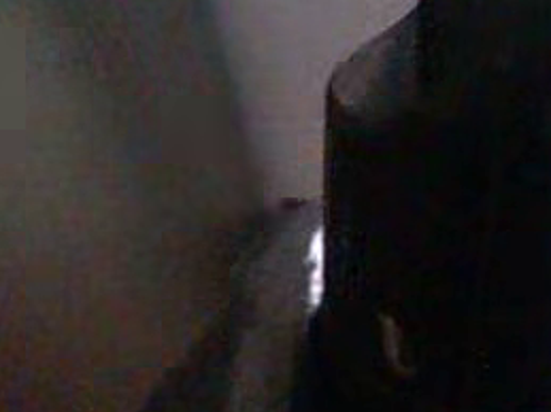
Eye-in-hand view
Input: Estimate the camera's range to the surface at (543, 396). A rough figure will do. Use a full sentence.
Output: The range from the camera to the surface at (543, 396) is 6 cm.
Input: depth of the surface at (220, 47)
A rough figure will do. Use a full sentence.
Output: The distance from the camera to the surface at (220, 47) is 111 cm.
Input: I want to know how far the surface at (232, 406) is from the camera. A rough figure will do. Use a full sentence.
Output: Relative to the camera, the surface at (232, 406) sits at a depth of 6 cm.
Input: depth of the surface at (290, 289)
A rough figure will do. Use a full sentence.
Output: From where the picture was taken, the surface at (290, 289) is about 7 cm away.
